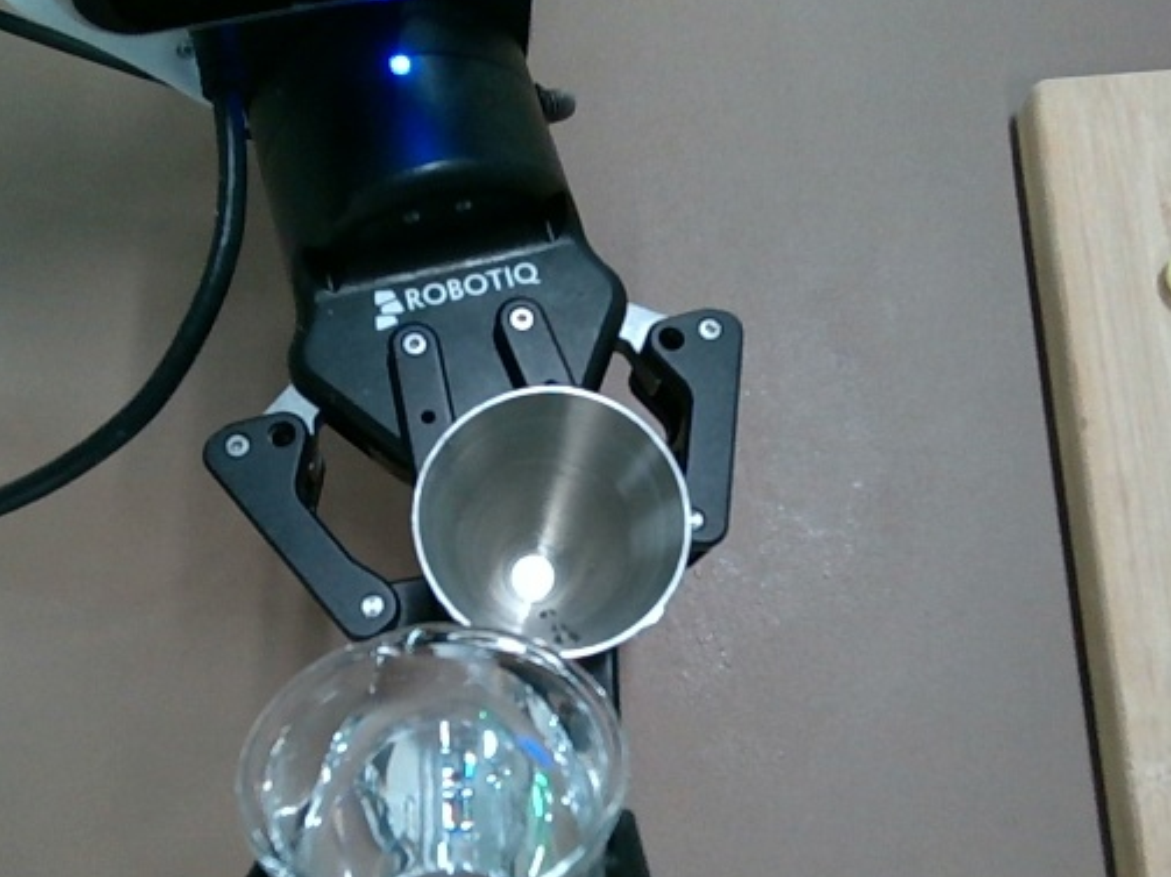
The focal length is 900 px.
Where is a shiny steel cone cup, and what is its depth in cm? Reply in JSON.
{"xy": [552, 501], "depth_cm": 18.5}
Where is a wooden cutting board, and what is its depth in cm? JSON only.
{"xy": [1141, 166], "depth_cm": 29.9}
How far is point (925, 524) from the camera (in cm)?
29.9
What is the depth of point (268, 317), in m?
0.34
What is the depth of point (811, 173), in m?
0.33
